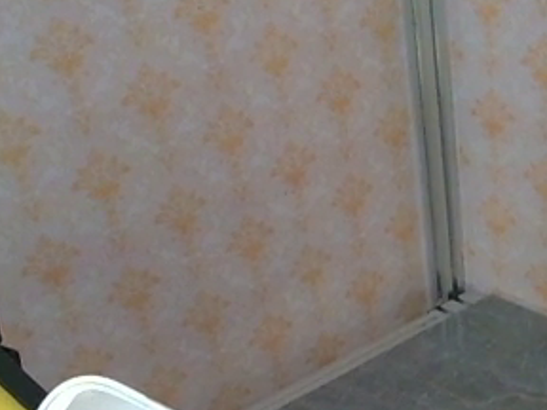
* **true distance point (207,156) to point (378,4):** 0.257 meters
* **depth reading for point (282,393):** 0.820 meters
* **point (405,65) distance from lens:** 0.886 meters
